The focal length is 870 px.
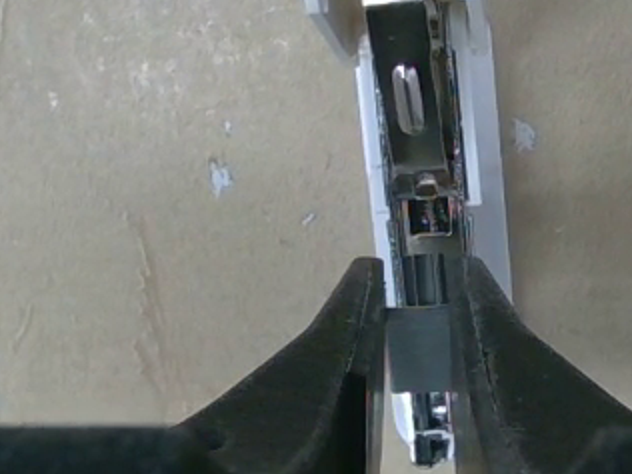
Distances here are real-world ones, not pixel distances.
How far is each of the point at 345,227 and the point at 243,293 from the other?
0.099 ft

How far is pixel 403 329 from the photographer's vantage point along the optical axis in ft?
0.500

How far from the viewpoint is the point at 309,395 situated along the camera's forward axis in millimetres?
88

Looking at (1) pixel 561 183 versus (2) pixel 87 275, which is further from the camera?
(2) pixel 87 275

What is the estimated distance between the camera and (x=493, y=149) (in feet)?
0.609

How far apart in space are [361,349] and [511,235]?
0.102 metres

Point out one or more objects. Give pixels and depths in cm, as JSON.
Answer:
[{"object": "white stapler", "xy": [415, 75], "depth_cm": 14.9}, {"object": "staples", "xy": [421, 349], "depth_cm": 15.3}]

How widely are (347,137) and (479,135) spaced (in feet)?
0.104

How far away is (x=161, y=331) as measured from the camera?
8.67 inches

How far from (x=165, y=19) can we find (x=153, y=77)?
0.54 inches

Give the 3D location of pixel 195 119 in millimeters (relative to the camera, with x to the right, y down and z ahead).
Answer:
(-27, -28, 206)

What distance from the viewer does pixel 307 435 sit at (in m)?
0.078

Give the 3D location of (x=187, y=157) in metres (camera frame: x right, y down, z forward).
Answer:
(-0.029, -0.019, 0.208)

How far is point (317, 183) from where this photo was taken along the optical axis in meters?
0.203

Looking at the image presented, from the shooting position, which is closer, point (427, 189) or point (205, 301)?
point (427, 189)

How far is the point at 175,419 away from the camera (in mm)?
225

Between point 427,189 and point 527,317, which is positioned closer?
point 427,189

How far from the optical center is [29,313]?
8.92 inches
